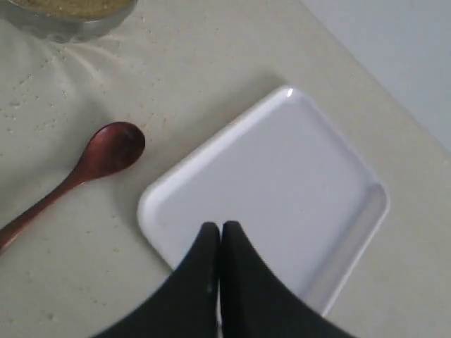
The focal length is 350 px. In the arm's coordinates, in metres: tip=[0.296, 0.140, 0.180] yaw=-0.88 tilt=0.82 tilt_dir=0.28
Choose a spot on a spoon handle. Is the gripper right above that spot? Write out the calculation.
Spoon handle: pixel (10, 232)
Spot straight below the gripper: (123, 271)
Offset right in the picture ≈ -0.084 m
Offset up in the picture ≈ 0.024 m
Picture right, in the arm's axes = (cos(yaw), sin(yaw)) = (cos(-0.88), sin(-0.88)) = (0.637, -0.771)
Picture up, in the arm's axes = (-sin(yaw), cos(yaw)) = (0.771, 0.637)
Move = offset right × picture right + offset up × picture up = -0.084 × (0.637, -0.771) + 0.024 × (0.771, 0.637) = (-0.035, 0.080) m
Goal = tip + move = (0.296, 0.140) + (-0.035, 0.080) = (0.261, 0.220) m
Distance to move = √((-0.035)² + 0.080²) = 0.087 m
Lined up (within 0.02 m)? 0.087 ≥ 0.02, so no
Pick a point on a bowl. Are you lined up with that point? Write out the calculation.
Bowl: pixel (61, 31)
Spot straight below the gripper: (123, 271)
Offset right in the picture ≈ -0.077 m
Offset up in the picture ≈ 0.171 m
Picture right, in the arm's axes = (cos(yaw), sin(yaw)) = (cos(-0.88), sin(-0.88)) = (0.637, -0.771)
Picture up, in the arm's axes = (-sin(yaw), cos(yaw)) = (0.771, 0.637)
Move = offset right × picture right + offset up × picture up = -0.077 × (0.637, -0.771) + 0.171 × (0.771, 0.637) = (0.083, 0.168) m
Goal = tip + move = (0.296, 0.140) + (0.083, 0.168) = (0.379, 0.308) m
Distance to move = √(0.083² + 0.168²) = 0.187 m
Lined up (within 0.02 m)? 0.187 ≥ 0.02, so no
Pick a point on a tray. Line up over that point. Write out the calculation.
Tray: pixel (277, 172)
Spot straight below the gripper: (123, 271)
Offset right in the picture ≈ 0.153 m
Offset up in the picture ≈ 0.108 m
Picture right, in the arm's axes = (cos(yaw), sin(yaw)) = (cos(-0.88), sin(-0.88)) = (0.637, -0.771)
Picture up, in the arm's axes = (-sin(yaw), cos(yaw)) = (0.771, 0.637)
Move = offset right × picture right + offset up × picture up = 0.153 × (0.637, -0.771) + 0.108 × (0.771, 0.637) = (0.181, -0.049) m
Goal = tip + move = (0.296, 0.140) + (0.181, -0.049) = (0.477, 0.091) m
Distance to move = √(0.181² + (-0.049)²) = 0.188 m
Lined up before the move (within 0.02 m)? 0.188 ≥ 0.02, so no
